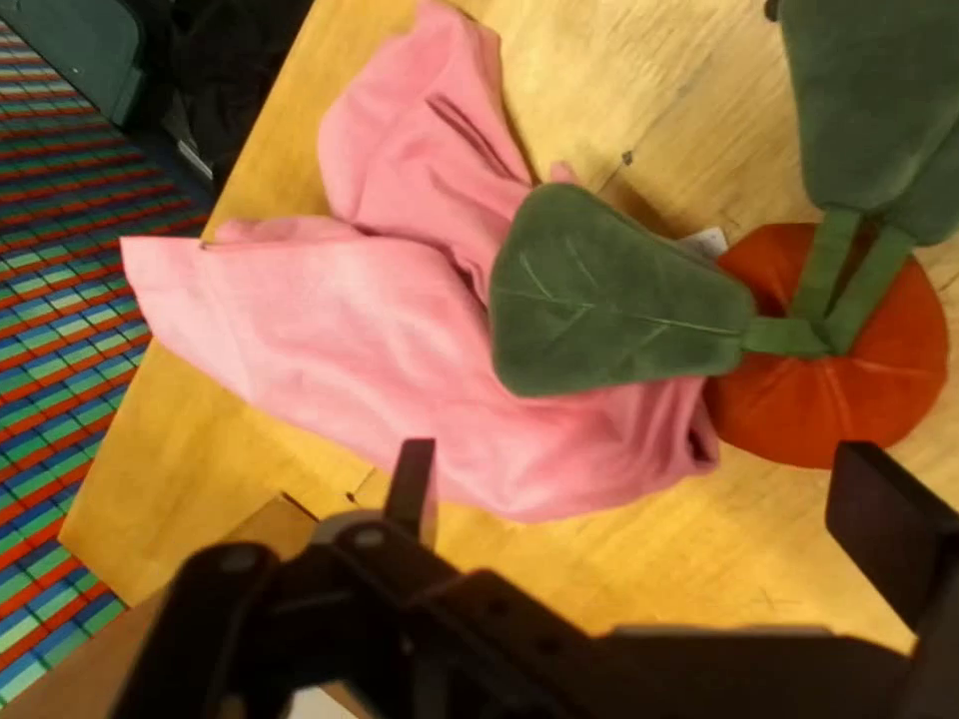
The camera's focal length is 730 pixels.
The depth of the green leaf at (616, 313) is 21.2 centimetres.
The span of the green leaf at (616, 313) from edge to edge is 6.7 centimetres.
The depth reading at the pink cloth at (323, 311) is 25.7 centimetres.
